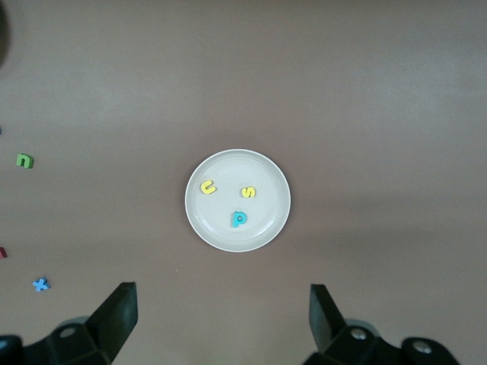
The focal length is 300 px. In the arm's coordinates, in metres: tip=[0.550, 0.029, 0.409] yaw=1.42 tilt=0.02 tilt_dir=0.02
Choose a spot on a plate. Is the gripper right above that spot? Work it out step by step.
Plate: at (237, 198)
Where the gripper would land: (237, 186)
Offset right in the picture: about 0.001 m
Offset up in the picture: about -0.022 m
Picture right, in the arm's axes = (cos(yaw), sin(yaw)) = (cos(1.42), sin(1.42)) = (0.150, 0.989)
Picture up, in the arm's axes = (-sin(yaw), cos(yaw)) = (-0.989, 0.150)
Move = offset right * picture right + offset up * picture up = 0.001 * (0.150, 0.989) + (-0.022) * (-0.989, 0.150) = (0.022, -0.002) m
New position = tip + move = (0.550, 0.029) + (0.022, -0.002) = (0.572, 0.027) m
Distance to move = sqrt(0.022^2 + (-0.002)^2) = 0.022 m
Lined up (within 0.02 m)? 0.022 >= 0.02, so no
